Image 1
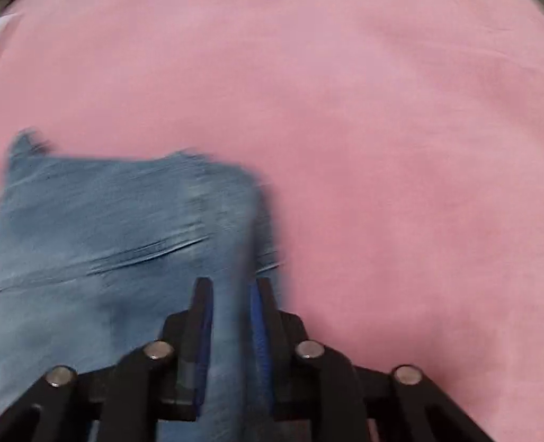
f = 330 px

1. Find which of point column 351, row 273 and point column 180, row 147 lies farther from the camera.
Point column 180, row 147, I'd say.
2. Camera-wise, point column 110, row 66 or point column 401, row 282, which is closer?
Point column 401, row 282 is closer to the camera.
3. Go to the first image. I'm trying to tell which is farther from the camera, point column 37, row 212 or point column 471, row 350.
I'd go with point column 37, row 212.
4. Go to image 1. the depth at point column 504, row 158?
I'd say 17.7 centimeters.
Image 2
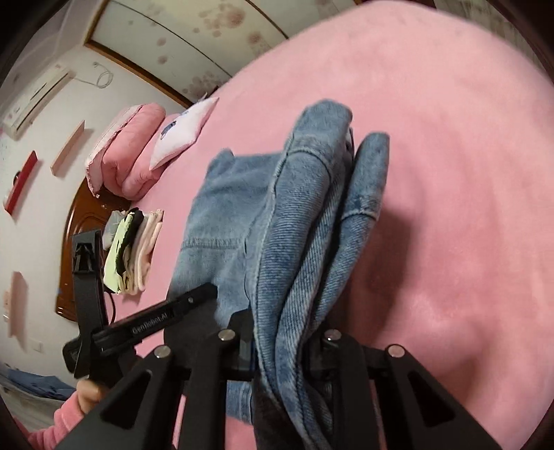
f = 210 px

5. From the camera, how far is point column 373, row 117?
The camera is 21.5 centimeters from point column 373, row 117.
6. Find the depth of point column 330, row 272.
Its depth is about 9.2 centimeters.
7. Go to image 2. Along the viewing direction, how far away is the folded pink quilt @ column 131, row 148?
95.1 centimeters, roughly.
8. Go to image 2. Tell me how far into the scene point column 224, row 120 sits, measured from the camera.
65.9 centimeters.
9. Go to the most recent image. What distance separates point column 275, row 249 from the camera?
I'd estimate 8.4 centimeters.
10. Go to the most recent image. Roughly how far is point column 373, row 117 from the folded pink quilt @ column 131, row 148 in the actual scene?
About 128.3 centimeters, straight-line.
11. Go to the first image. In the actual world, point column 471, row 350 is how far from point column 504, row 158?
Just about 12.4 centimeters.
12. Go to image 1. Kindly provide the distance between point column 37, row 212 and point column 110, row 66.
Around 21.0 centimeters, point to point.
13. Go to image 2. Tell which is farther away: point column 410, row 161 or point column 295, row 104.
Probably point column 295, row 104.
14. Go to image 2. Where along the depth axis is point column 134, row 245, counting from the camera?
Its depth is about 55.0 centimeters.
